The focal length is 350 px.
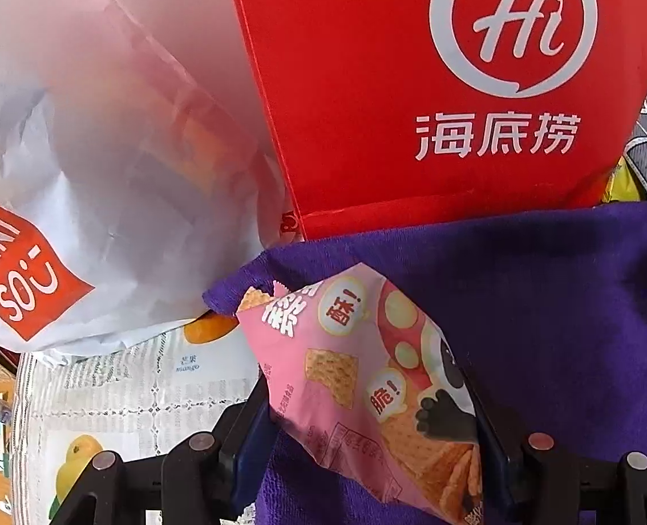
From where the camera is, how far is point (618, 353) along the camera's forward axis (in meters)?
0.151

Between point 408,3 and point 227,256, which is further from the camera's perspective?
point 227,256

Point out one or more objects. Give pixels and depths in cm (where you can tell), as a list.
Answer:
- purple towel [548,298]: 18.1 cm
- pink panda cracker packet [365,378]: 8.1 cm
- red paper bag [433,59]: 12.2 cm
- fruit-print cover [119,390]: 19.5 cm
- white Miniso bag [62,145]

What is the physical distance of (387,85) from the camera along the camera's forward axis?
0.132 meters

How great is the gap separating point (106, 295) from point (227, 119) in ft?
0.386

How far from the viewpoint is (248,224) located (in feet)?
0.665

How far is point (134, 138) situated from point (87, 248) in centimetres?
5.1

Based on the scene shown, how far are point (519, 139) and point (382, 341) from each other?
0.459 feet

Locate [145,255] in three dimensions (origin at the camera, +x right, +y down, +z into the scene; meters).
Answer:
(-0.085, -0.004, 0.153)

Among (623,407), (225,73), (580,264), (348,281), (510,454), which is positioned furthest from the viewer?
(225,73)

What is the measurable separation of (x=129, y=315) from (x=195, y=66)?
165 mm

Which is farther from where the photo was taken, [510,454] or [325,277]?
[325,277]

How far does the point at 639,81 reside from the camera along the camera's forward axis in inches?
4.60

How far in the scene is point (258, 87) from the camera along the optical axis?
5.10 inches

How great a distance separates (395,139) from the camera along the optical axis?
15.5 cm

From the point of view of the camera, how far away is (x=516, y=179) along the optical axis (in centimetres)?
17.6

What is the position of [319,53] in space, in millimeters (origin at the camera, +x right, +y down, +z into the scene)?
(-4, -80, 119)

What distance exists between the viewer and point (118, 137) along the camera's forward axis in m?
0.118
